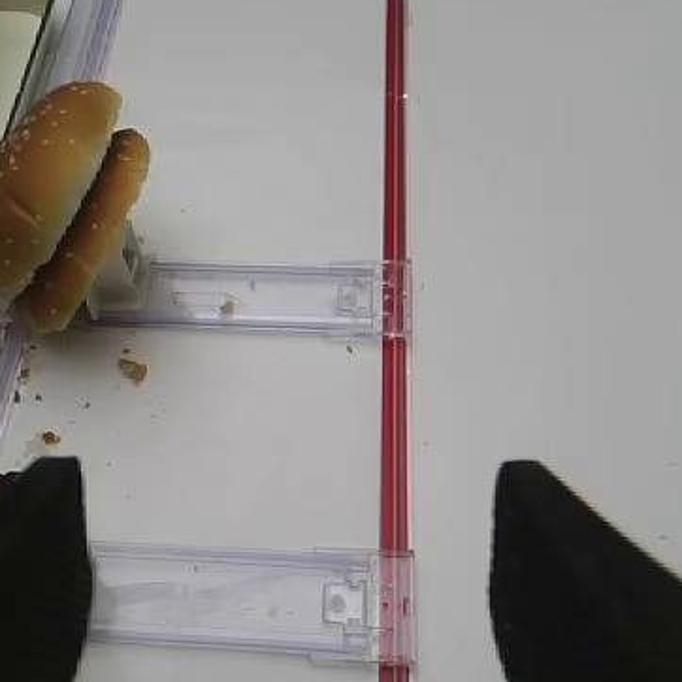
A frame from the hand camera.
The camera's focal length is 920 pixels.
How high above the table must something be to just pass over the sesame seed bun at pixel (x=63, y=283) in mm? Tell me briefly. Its top is 78 mm up.
